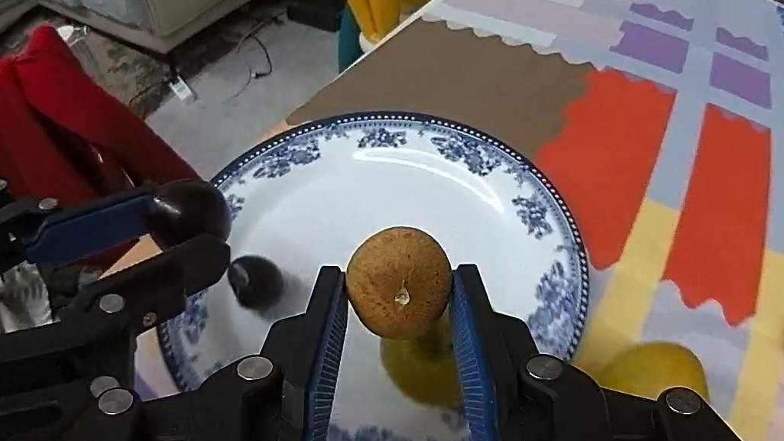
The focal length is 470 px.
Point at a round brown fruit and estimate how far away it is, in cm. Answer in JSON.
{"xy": [396, 276], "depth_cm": 10.6}
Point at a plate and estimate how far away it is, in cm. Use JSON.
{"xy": [328, 183], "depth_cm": 27.4}
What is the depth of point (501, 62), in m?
0.357
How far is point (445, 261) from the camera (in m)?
0.111
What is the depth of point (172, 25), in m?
1.578
